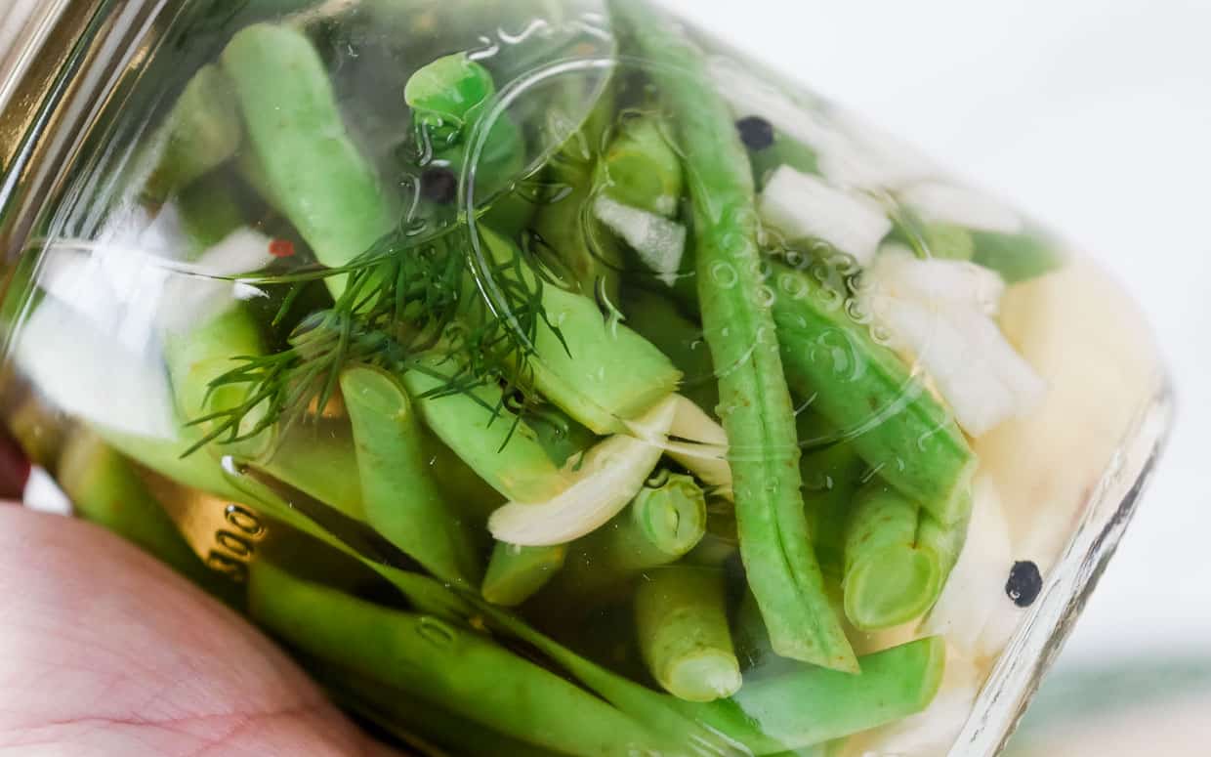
Give me the width of the dill sprig, please. Measure in centimeters. Answer in JSON.
=> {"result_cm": 3.0}
